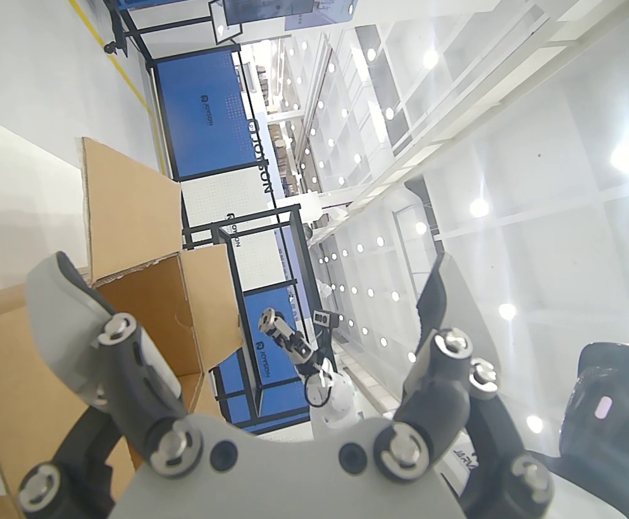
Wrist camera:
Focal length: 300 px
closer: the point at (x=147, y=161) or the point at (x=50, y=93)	the point at (x=50, y=93)
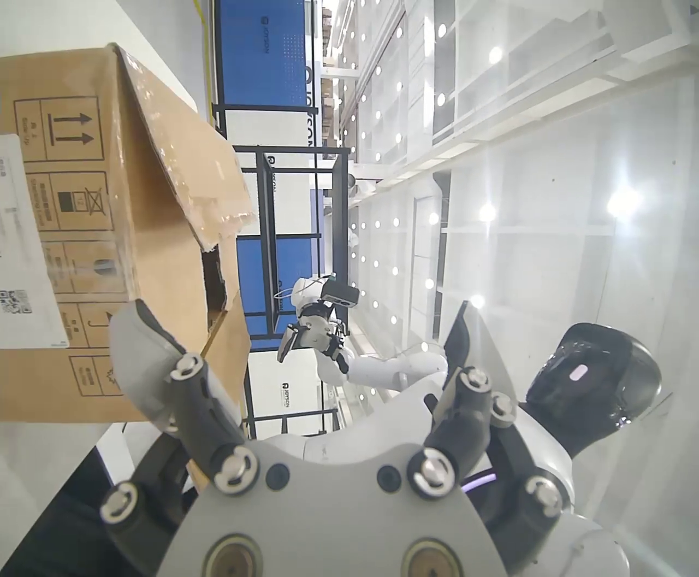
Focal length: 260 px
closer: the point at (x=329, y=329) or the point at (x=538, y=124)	the point at (x=329, y=329)
